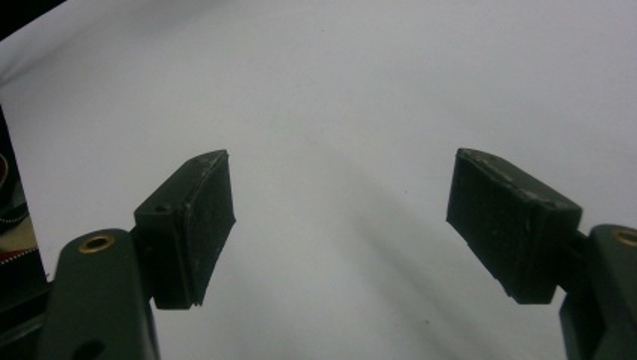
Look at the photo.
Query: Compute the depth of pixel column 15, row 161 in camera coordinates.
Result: 301 mm
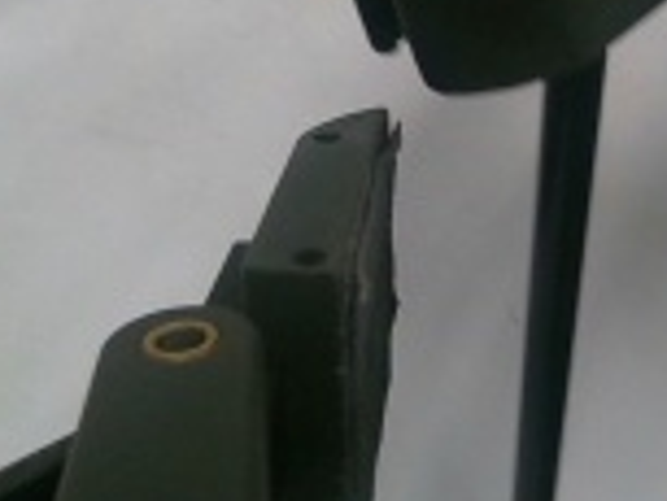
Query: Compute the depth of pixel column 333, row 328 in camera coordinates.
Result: 76 mm
